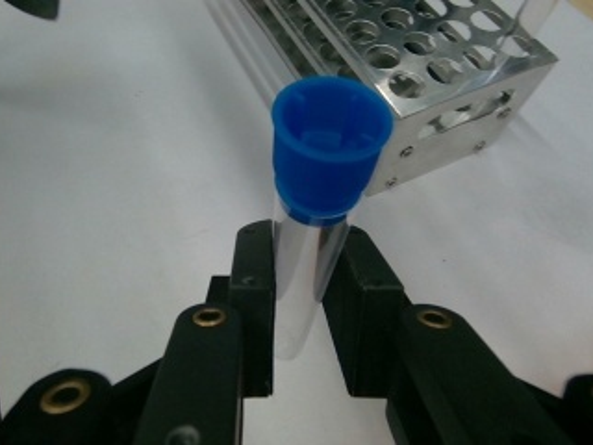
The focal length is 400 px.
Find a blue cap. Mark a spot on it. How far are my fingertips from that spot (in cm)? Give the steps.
Where the fingertips would meet: pixel (289, 246), depth ≈ 11.2 cm
Blue cap: pixel (332, 117), depth ≈ 6.0 cm
Forward = object depth − fingertip depth = 6.0 − 11.2 = -5.2 cm
Right of the fingertips ≈ 0.2 cm
Down from the fingertips ≈ -2.2 cm
Straight-line distance = √(forward² + right² + down²) = √((-5.2)² + 0.2² + (-2.2)²) = 5.6 cm
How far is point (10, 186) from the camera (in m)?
0.272
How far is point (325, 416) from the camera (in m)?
0.202
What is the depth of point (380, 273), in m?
0.077
